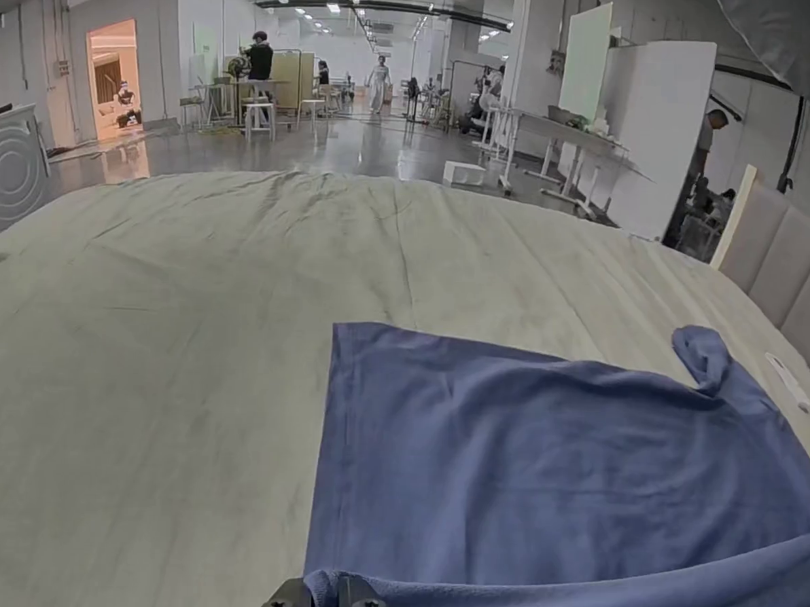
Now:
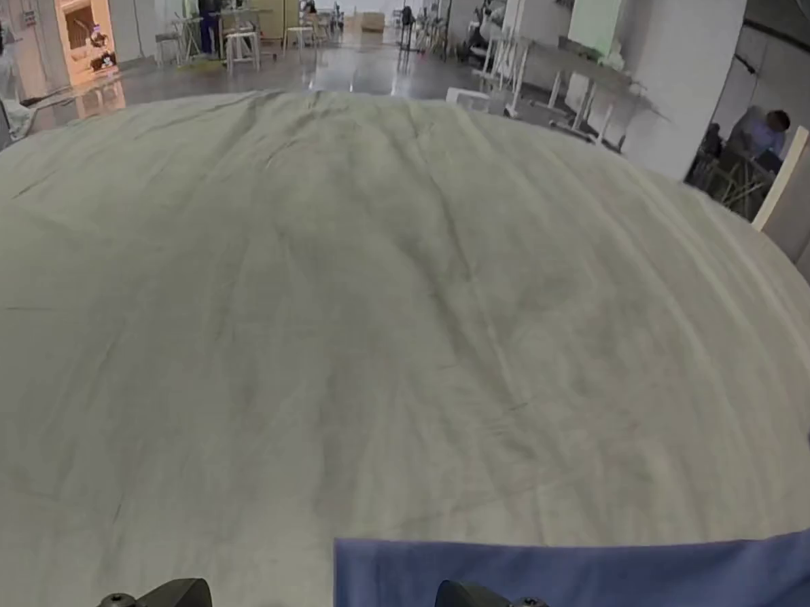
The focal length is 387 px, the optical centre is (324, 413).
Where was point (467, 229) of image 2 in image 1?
[418, 277]
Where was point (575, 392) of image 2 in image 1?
[472, 361]
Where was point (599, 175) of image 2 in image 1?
[544, 235]
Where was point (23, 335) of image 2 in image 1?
[130, 322]
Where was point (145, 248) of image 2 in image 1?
[210, 280]
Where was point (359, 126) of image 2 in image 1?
[353, 206]
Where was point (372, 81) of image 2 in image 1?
[380, 153]
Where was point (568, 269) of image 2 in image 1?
[486, 299]
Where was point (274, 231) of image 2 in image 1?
[293, 276]
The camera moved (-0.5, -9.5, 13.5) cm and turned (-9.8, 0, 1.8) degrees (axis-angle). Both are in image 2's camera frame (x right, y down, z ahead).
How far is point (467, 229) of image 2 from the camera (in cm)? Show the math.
Same point in image 1: (418, 277)
Lens distortion: too large to triangulate
Depth ≈ 26.6 cm
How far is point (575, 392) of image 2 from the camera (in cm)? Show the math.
Same point in image 1: (472, 361)
Lens distortion: too large to triangulate
Depth ≈ 18.3 cm
